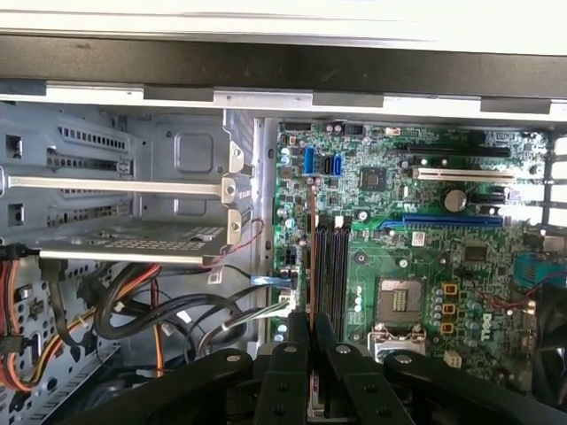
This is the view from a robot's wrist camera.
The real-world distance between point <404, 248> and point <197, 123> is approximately 221 mm.
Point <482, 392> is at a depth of 89 mm.
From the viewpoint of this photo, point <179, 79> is 152 mm away.
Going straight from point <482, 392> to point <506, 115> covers 126 mm.
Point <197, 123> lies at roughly 321 mm from the camera.
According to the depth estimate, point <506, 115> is 159 mm from the camera.
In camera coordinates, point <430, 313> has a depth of 322 mm.
